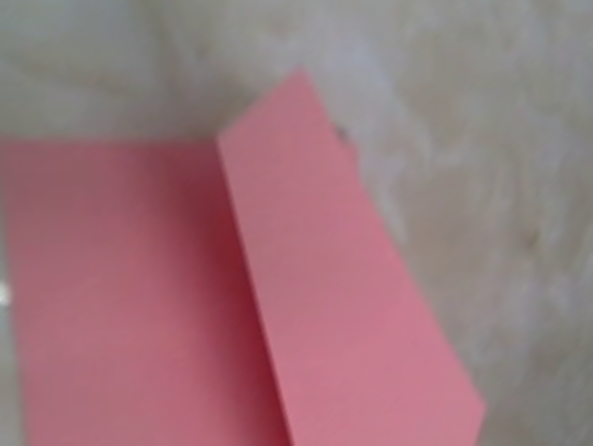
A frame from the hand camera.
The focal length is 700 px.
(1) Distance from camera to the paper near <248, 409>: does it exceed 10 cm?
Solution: Yes
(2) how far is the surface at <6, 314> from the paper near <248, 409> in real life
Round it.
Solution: 6 cm
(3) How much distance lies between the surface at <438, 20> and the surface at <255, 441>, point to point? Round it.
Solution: 13 cm
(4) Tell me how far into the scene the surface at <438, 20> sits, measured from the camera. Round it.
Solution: 22 cm
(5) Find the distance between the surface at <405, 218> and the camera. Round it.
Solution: 21 cm
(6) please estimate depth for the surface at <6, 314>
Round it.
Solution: 12 cm
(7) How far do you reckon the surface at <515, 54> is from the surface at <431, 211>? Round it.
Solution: 7 cm
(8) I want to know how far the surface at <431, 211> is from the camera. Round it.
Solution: 22 cm
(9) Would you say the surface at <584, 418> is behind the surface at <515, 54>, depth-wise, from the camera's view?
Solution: Yes
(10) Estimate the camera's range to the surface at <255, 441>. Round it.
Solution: 16 cm
